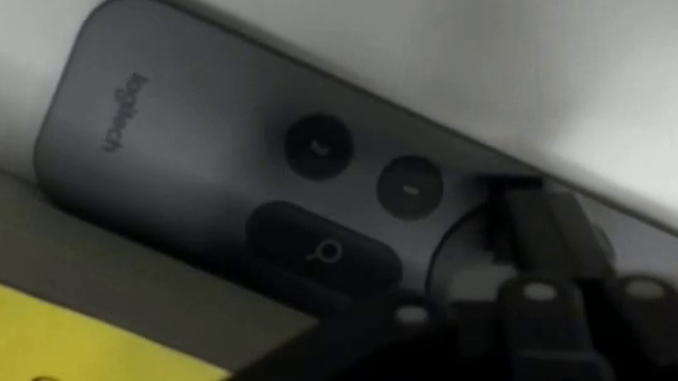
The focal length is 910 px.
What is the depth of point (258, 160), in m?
0.178
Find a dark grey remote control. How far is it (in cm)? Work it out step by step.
Position in the image: (222, 153)
Opposite edges: (227, 275), (324, 75)
Size in the image = √((324 - 227)² + (275 - 75)²) = 222 px
Physical size ≈ 4.5 cm
Depth = focal length · physical size / size in the image = 910 · 4.5 / 222 = 18.4 cm
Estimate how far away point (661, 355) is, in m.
0.110
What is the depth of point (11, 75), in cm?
17.8
